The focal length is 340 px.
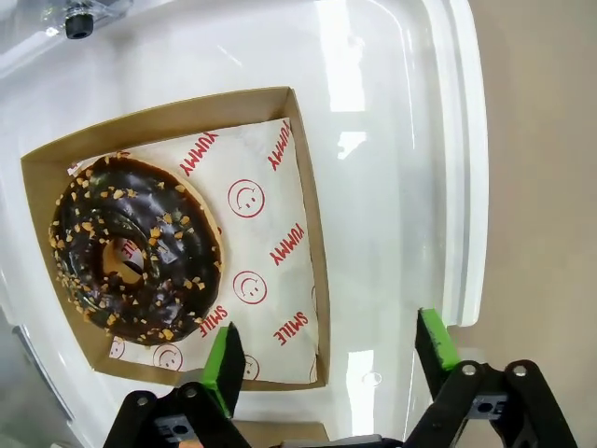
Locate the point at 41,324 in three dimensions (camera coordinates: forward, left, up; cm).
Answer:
(19.5, 19.2, -7.2)

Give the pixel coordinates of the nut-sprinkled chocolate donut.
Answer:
(135, 247)

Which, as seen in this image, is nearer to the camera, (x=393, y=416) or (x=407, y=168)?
(x=407, y=168)

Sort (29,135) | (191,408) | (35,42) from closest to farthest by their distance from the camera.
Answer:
(191,408) → (35,42) → (29,135)

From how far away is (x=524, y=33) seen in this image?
0.123 metres

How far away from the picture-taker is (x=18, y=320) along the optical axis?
0.185 meters

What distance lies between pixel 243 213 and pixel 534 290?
17.2cm

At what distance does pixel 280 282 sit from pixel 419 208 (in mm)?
76

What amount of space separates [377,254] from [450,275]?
0.119ft

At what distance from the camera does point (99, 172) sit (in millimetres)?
134

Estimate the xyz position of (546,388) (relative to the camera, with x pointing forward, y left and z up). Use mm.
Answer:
(78, -79, -51)

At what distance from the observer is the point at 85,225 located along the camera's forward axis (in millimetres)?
137

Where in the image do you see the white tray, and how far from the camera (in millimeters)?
(392, 188), 148 millimeters

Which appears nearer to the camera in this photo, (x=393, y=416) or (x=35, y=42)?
(x=35, y=42)

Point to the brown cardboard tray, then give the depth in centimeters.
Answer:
[313,242], 15.4 centimeters

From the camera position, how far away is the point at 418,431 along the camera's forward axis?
7.5 cm

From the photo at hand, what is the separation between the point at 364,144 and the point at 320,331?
0.092m

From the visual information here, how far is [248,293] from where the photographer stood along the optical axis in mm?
170

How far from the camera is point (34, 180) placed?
0.454 ft

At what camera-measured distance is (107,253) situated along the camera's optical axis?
14.9 cm
